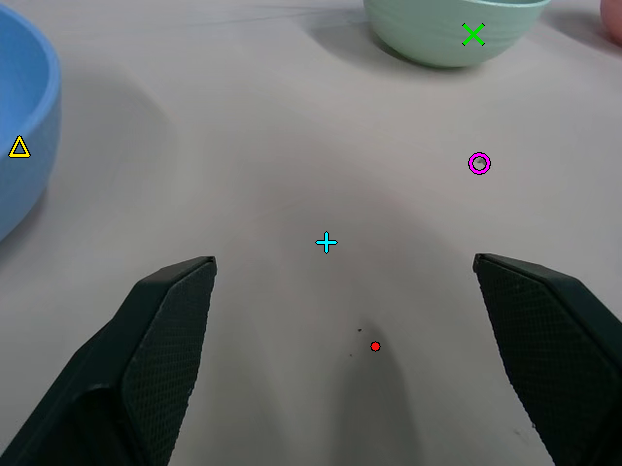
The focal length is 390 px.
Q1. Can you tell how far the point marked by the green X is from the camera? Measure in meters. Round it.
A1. Approximately 0.24m

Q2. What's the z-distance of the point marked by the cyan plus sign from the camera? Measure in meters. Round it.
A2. Approximately 0.16m

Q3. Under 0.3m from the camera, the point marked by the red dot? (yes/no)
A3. Yes

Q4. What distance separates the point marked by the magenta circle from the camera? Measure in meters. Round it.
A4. Approximately 0.22m

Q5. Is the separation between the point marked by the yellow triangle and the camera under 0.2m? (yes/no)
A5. Yes

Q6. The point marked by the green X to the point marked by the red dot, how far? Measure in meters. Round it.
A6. Approximately 0.21m

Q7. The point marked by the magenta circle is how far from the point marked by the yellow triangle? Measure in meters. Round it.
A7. Approximately 0.21m

